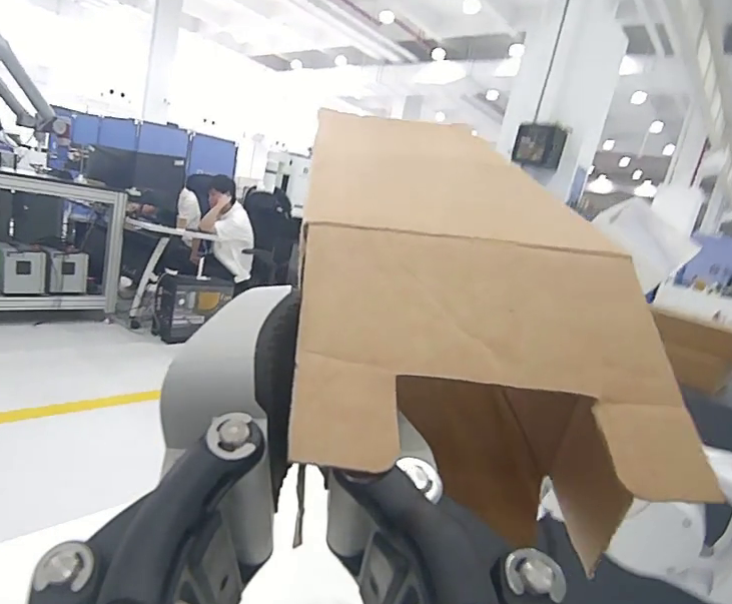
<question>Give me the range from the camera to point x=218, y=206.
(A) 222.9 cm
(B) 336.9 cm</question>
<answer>B</answer>
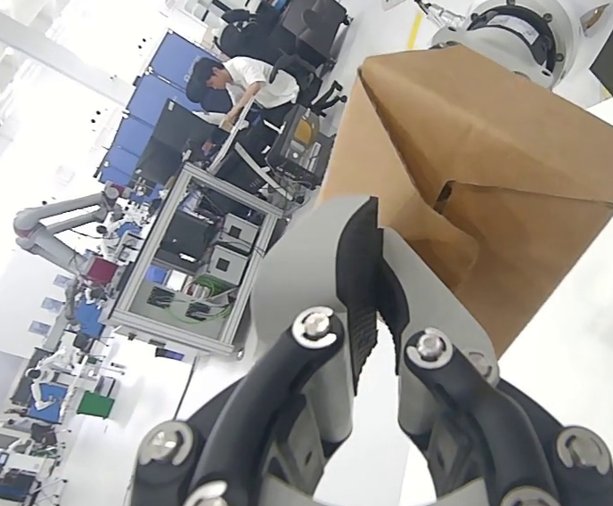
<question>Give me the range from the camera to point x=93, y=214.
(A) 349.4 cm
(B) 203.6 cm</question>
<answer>A</answer>
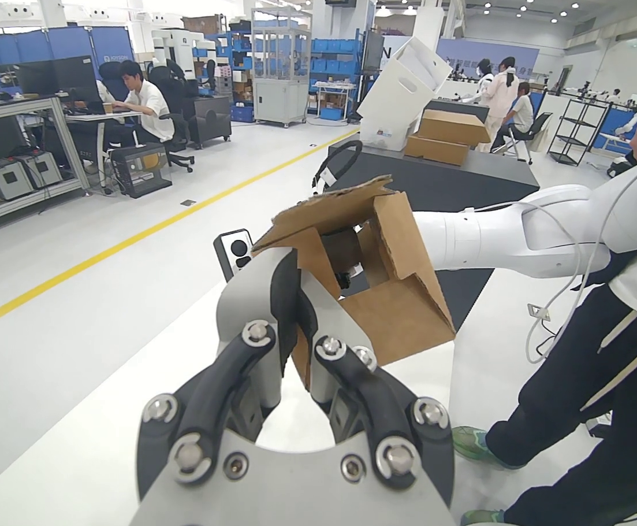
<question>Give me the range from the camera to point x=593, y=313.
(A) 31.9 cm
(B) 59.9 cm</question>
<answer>B</answer>
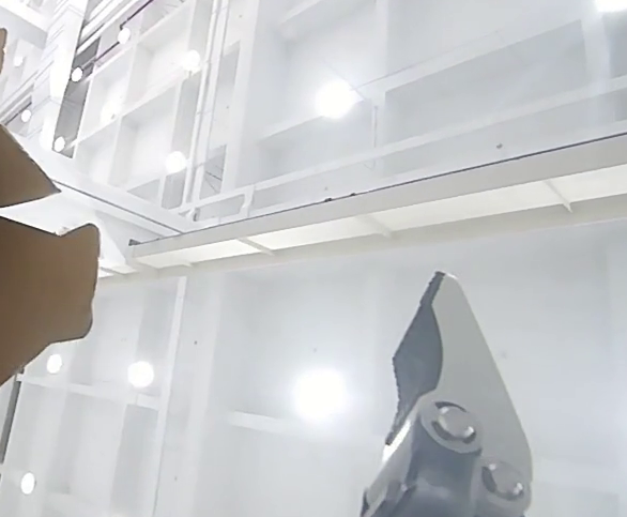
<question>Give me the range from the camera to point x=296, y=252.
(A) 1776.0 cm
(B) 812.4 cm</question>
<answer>B</answer>
